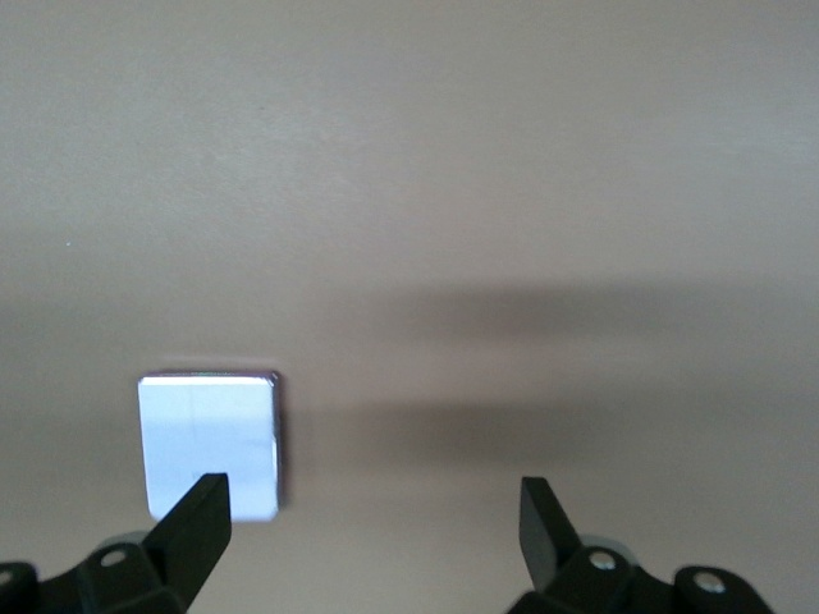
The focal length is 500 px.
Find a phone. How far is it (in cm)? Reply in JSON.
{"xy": [207, 441], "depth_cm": 27.4}
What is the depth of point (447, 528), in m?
0.300
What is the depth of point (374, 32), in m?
0.255
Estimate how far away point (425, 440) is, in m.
0.290
